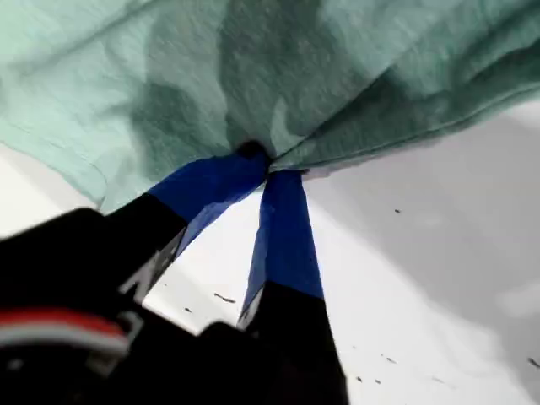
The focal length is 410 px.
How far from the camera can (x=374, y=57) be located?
0.109m
